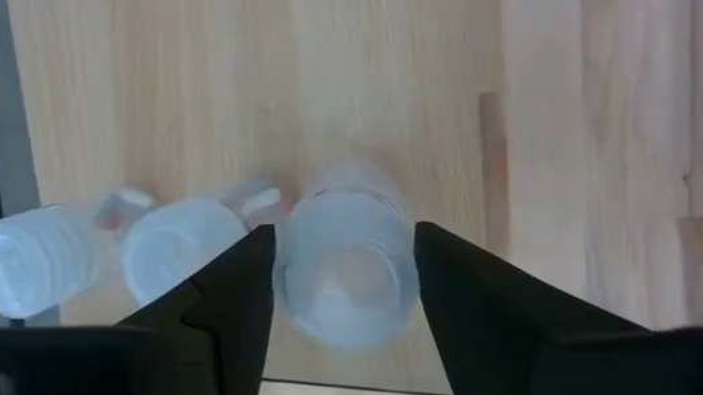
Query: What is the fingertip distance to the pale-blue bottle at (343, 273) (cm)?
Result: 1.4 cm.
